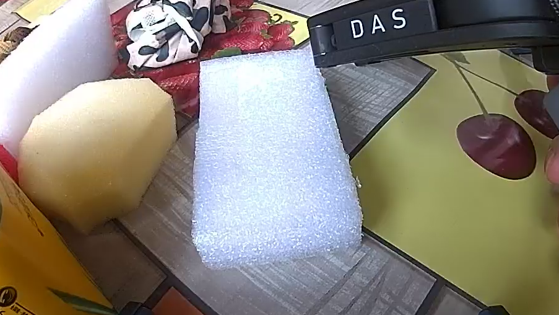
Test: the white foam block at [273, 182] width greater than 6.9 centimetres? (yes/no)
no
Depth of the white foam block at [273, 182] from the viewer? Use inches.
4.7 inches
